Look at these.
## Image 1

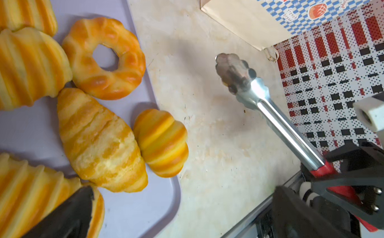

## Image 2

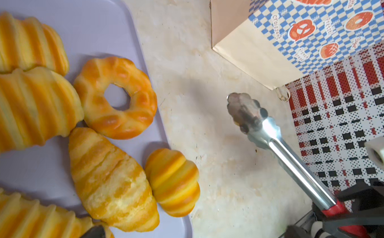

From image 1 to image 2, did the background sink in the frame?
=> yes
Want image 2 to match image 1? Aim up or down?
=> down
